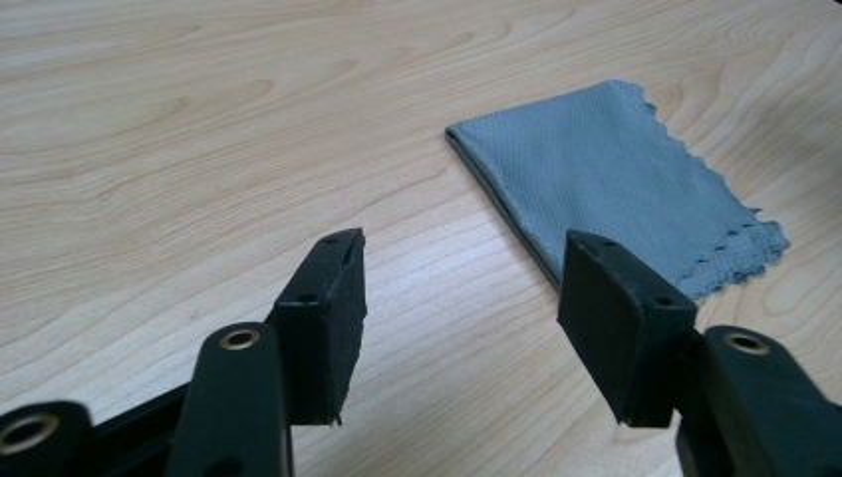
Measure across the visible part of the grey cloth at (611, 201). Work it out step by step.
True size: about 12.2 cm
Edges: (517, 108), (705, 293)
Size in pixels = sqrt((705 - 517)^2 + (293 - 108)^2) = 264 px
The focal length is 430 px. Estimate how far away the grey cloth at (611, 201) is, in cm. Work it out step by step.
Distance = focal length * true size / size in pixels = 430 * 12.2 / 264 = 19.9 cm
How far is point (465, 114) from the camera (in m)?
0.232
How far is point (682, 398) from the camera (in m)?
0.069
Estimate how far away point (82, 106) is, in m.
0.198
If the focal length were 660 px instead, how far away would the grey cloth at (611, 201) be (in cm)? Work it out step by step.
Distance = focal length * true size / size in pixels = 660 * 12.2 / 264 = 30.5 cm
